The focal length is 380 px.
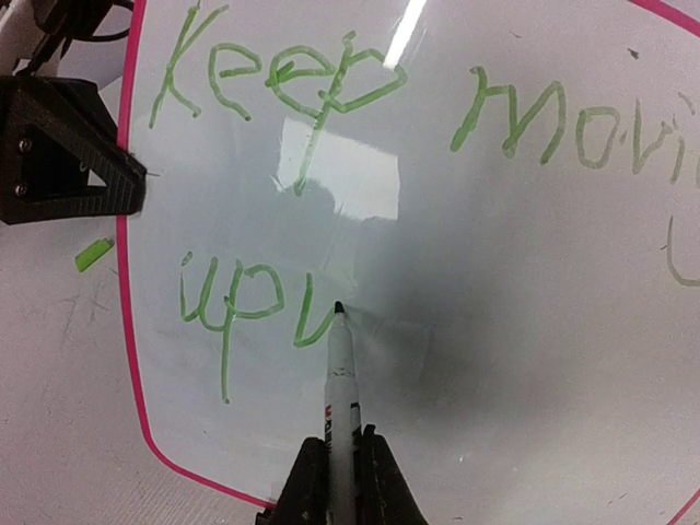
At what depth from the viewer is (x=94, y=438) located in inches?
8.82

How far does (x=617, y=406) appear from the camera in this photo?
4.88 inches

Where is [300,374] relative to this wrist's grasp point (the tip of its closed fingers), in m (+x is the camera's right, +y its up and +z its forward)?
(-0.019, 0.005, 0.056)

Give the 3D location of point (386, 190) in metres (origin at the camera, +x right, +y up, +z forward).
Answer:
(0.015, 0.023, 0.119)

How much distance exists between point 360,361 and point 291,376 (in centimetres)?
3.1

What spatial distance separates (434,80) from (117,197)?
0.420ft

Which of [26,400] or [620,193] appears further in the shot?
[26,400]

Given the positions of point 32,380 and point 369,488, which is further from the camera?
point 32,380

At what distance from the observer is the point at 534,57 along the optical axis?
0.310 ft

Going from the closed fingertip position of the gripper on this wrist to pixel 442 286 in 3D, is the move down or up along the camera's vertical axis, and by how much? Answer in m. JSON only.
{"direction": "up", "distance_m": 0.044}

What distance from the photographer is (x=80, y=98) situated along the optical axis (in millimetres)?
138

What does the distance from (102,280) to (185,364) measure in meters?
0.21

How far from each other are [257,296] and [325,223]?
41mm

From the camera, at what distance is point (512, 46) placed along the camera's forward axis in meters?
0.10

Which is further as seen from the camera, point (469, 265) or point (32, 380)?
point (32, 380)

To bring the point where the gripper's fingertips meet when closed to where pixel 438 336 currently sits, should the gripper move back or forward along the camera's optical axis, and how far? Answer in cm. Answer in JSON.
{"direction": "forward", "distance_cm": 3.8}

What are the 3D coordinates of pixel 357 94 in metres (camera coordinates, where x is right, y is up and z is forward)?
(0.005, 0.053, 0.111)

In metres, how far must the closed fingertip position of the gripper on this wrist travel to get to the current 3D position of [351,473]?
0.01

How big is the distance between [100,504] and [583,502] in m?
0.31

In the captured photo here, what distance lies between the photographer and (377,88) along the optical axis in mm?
109

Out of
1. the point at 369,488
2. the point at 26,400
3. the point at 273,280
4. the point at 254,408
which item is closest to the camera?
the point at 369,488

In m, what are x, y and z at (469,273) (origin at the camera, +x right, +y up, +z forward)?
(0.043, -0.004, 0.122)

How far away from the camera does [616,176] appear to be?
0.10m

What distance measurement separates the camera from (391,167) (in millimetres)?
116

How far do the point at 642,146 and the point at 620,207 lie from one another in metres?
0.02

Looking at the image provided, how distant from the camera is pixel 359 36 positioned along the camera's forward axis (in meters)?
0.10

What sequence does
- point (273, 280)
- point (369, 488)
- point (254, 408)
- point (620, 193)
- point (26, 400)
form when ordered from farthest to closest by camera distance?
point (26, 400) → point (254, 408) → point (273, 280) → point (620, 193) → point (369, 488)
